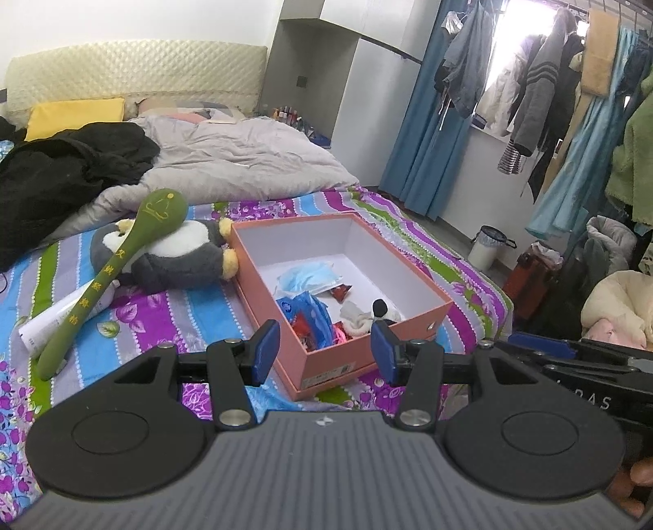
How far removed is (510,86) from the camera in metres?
1.255

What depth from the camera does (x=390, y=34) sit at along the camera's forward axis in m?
1.739

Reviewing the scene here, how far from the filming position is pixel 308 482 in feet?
0.138

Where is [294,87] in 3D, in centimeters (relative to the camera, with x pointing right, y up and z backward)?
(-25.1, 131.8, -210.6)

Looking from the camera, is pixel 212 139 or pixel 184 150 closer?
pixel 184 150

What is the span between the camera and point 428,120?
2259mm

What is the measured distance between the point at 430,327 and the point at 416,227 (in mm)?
593

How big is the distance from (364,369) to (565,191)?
1.179 metres

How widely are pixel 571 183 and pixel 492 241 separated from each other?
3.586ft

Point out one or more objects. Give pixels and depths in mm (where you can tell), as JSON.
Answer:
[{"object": "blue face mask", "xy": [310, 277], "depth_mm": 650}, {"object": "white bin", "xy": [488, 247], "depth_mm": 2042}, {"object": "grey duvet", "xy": [245, 158], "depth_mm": 1049}, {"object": "yellow pillow", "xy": [73, 115]}, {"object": "blue packet", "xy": [306, 314], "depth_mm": 490}, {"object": "green massage hammer", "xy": [111, 277], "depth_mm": 432}]

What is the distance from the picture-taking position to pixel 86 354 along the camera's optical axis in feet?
1.215

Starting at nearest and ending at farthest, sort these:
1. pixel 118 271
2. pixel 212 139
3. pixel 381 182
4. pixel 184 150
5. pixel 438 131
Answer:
pixel 118 271 → pixel 184 150 → pixel 212 139 → pixel 438 131 → pixel 381 182

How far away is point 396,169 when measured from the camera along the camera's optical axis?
2596 millimetres

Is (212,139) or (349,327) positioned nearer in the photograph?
(349,327)

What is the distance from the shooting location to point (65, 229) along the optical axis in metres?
0.539

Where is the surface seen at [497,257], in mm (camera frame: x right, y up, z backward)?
(1348, -4, -2158)

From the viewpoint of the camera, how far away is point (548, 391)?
0.192 ft

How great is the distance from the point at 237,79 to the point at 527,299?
2364 millimetres
